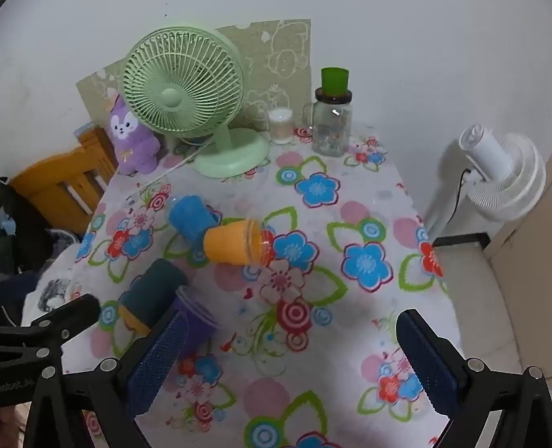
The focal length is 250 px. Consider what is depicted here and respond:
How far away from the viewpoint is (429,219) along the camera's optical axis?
93.3cm

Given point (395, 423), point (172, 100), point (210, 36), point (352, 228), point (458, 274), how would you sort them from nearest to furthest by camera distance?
point (395, 423)
point (210, 36)
point (172, 100)
point (352, 228)
point (458, 274)

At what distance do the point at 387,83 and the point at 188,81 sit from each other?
0.475 meters

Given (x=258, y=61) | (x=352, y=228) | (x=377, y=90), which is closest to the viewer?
(x=352, y=228)

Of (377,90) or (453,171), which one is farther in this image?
(453,171)

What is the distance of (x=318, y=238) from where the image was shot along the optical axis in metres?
0.397

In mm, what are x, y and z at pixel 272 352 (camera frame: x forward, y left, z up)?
(294, 6, -168)

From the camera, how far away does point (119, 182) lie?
22.41 inches

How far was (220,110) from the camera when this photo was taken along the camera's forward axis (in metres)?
0.369

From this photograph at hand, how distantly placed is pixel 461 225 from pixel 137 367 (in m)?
1.383

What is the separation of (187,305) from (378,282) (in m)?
0.267

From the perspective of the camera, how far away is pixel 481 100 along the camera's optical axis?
491 mm

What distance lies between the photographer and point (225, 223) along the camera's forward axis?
1.437ft

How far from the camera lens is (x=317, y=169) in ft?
1.645

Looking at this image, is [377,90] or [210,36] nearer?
[210,36]

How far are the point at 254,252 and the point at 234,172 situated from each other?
0.225 meters

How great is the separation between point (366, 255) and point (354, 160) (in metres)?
0.238

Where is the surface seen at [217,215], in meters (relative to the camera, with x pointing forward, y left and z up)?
(0.450, 0.108, 0.015)

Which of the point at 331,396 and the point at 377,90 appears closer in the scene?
the point at 331,396

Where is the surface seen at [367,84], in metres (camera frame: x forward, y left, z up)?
(0.520, -0.219, 0.352)

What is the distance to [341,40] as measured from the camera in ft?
1.423

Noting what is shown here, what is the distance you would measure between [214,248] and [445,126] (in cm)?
73.0

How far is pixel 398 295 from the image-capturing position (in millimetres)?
320
